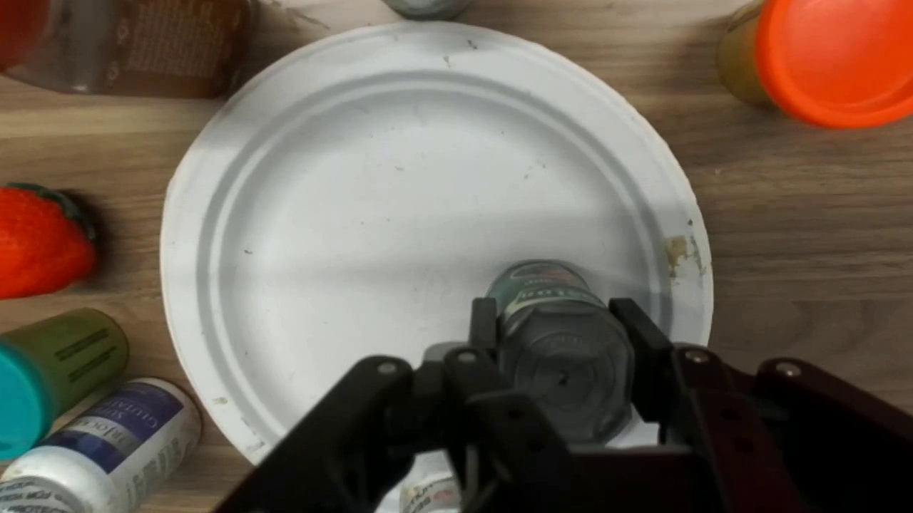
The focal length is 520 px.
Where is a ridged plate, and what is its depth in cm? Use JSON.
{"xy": [386, 200], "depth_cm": 21.4}
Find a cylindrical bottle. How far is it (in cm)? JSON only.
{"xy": [563, 381], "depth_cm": 14.8}
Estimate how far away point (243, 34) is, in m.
0.197
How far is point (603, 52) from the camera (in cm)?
19.1
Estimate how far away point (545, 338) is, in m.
0.147
